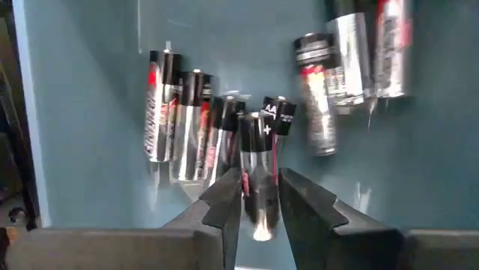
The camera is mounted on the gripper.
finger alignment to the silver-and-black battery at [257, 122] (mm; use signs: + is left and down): [4, -27]
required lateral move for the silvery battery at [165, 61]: left
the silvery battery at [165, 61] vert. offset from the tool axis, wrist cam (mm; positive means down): -50
